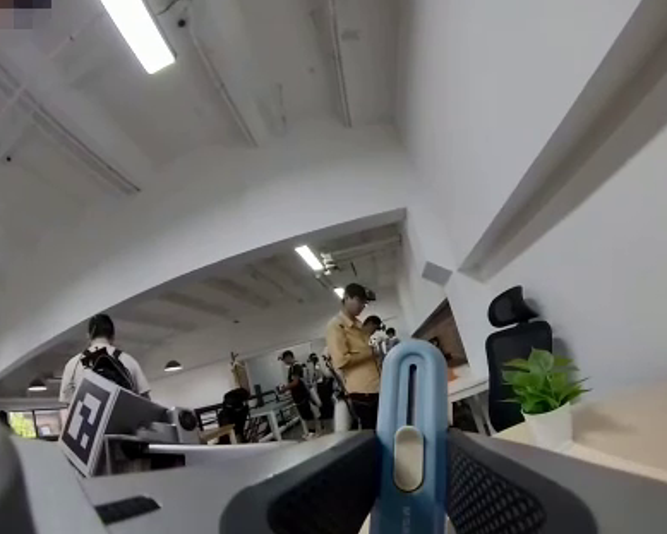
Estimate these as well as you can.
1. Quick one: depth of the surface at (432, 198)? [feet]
6.0 feet
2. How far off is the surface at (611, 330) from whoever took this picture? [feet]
1.7 feet
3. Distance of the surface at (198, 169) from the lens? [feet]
8.8 feet
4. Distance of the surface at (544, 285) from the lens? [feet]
3.0 feet
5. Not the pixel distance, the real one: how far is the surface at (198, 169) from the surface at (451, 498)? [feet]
10.5 feet
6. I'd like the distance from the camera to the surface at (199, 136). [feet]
8.3 feet
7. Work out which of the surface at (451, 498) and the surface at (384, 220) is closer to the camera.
the surface at (451, 498)
